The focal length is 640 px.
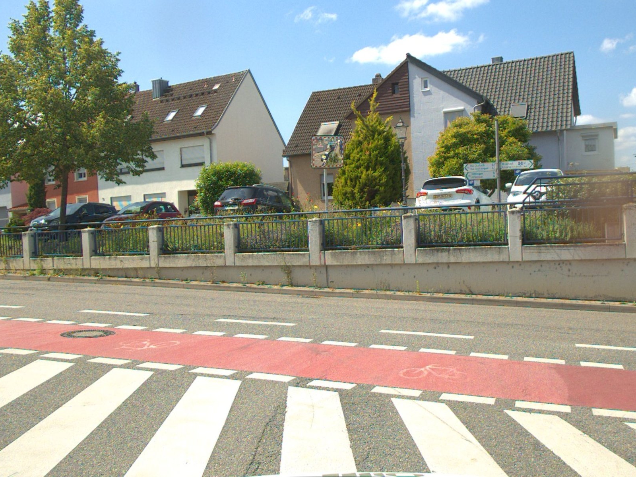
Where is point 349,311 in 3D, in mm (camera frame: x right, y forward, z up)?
(633, 12642, -1378)

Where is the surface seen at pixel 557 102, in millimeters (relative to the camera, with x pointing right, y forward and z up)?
(12931, 34200, 7001)

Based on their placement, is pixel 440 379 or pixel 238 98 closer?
pixel 440 379

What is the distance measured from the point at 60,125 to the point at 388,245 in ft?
41.2

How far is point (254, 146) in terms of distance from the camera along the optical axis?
48538 mm

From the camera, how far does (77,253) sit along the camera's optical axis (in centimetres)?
2080

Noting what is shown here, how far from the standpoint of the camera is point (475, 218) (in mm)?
16397

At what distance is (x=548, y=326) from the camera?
11.1 meters

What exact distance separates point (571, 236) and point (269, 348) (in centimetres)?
925

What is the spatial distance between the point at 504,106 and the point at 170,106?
26.0 metres

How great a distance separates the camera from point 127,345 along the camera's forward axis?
8707mm

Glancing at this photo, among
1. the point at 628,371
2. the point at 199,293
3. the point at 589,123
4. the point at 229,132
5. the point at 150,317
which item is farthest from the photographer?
the point at 229,132

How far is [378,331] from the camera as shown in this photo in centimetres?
1022

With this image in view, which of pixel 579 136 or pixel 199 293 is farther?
pixel 579 136

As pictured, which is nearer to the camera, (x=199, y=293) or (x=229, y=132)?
(x=199, y=293)

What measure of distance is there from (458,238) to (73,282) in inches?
448

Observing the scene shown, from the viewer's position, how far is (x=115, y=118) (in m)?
22.6

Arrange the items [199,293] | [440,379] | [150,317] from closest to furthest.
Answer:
[440,379] → [150,317] → [199,293]

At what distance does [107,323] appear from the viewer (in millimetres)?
10529

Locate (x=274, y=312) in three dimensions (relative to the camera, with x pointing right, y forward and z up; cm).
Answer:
(-83, 1233, -135)

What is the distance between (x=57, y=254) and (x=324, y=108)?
80.5 ft

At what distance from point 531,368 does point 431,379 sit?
1389 millimetres

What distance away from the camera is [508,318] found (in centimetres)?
1211
